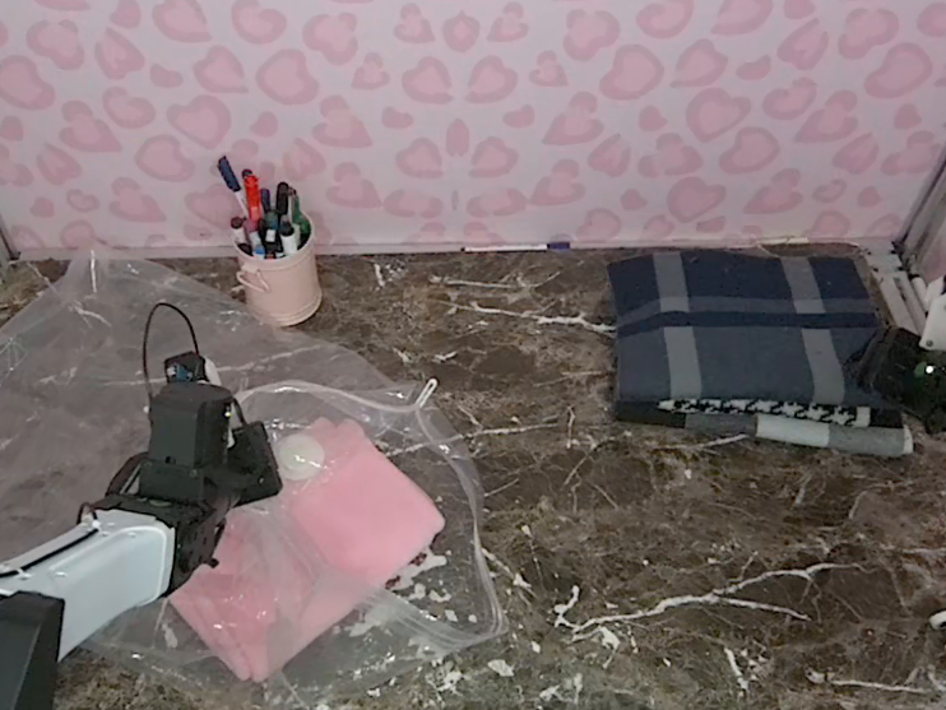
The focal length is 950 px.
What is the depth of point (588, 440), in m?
1.05
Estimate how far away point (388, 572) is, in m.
0.93
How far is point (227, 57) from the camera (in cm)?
106.1
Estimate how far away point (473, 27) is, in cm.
103.8
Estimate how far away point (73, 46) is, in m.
1.05
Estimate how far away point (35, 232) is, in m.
1.26
